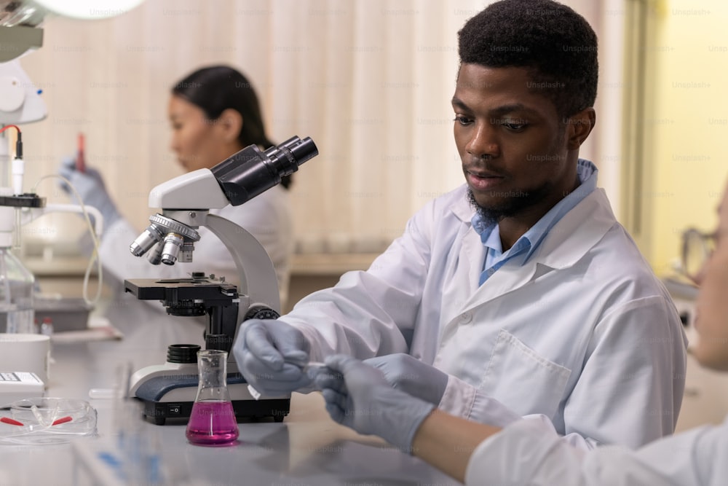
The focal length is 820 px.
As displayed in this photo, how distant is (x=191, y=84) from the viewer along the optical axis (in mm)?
2955

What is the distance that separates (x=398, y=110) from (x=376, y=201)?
395 mm

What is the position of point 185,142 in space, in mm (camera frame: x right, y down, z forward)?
(-643, -361, 2959)

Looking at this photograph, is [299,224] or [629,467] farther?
[299,224]

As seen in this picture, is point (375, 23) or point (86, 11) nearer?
point (86, 11)

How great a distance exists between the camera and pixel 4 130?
169cm

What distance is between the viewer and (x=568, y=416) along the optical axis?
1.20 m

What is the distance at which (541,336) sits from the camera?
130 centimetres

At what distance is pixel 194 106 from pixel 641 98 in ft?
6.47

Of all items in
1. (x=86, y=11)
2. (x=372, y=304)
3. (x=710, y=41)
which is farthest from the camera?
(x=710, y=41)

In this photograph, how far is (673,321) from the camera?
4.07ft

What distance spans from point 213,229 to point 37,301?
1251 millimetres

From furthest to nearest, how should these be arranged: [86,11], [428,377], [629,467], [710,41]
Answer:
[710,41]
[86,11]
[428,377]
[629,467]

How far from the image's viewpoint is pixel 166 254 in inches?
50.2

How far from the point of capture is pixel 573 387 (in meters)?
1.26

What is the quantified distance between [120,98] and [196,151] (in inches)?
19.5

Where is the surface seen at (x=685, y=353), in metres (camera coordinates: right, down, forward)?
(0.50, 0.17, 1.27)

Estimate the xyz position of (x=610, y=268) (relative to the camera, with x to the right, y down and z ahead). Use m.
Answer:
(0.38, 0.04, 1.27)

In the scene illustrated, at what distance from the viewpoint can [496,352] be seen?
1332 mm

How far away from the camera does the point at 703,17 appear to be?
322 centimetres

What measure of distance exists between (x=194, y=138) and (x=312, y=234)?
706mm

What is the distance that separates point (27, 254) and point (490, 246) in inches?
91.4

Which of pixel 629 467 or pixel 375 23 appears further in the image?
pixel 375 23
